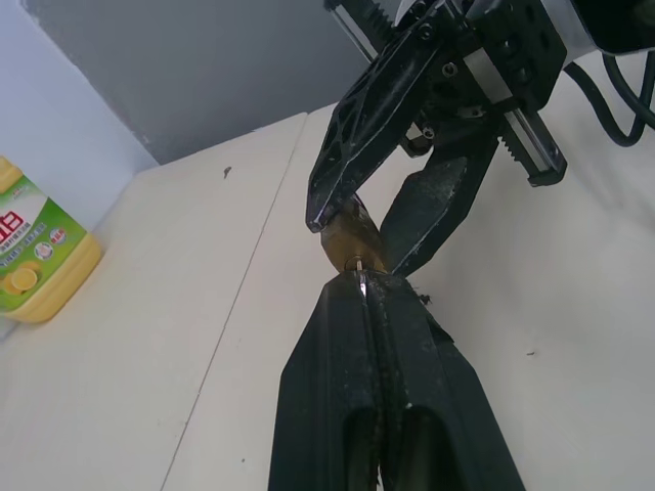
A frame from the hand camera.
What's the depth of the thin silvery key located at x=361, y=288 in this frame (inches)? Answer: 3.2 in
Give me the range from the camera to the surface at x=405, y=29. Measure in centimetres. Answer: 13.2 cm
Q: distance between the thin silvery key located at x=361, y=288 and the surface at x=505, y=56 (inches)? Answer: 3.7 in
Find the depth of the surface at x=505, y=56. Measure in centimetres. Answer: 12.5 cm
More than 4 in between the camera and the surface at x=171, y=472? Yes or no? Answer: yes
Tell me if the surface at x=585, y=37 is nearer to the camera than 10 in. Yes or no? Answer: yes
